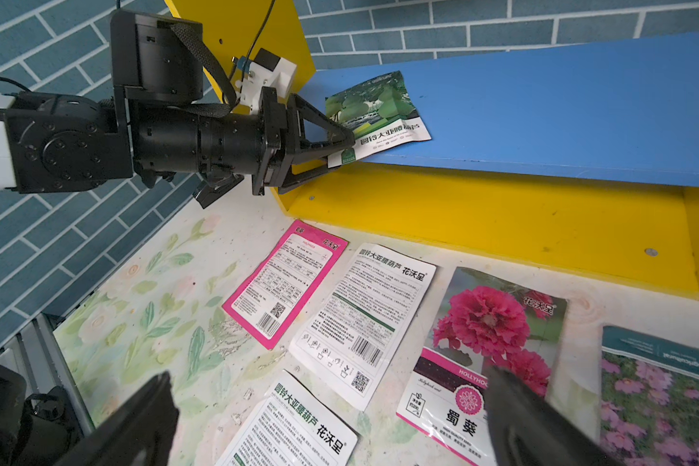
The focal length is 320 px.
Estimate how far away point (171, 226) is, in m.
0.672
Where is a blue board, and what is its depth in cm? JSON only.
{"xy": [555, 109], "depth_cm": 32.2}
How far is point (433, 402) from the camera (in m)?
0.314
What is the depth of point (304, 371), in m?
0.380
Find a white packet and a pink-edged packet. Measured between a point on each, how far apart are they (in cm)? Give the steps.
White packet: at (365, 314), depth ~ 39.9 cm
Pink-edged packet: at (284, 285), depth ~ 46.8 cm
Gap across the image ~ 10.9 cm
Depth gap = 46.8 - 39.9 = 6.9 cm
Distance = sqrt(gap across the image**2 + depth gap**2) = sqrt(10.9**2 + 6.9**2) = 12.9 cm
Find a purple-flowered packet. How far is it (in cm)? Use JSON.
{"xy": [695, 398], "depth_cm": 25.9}
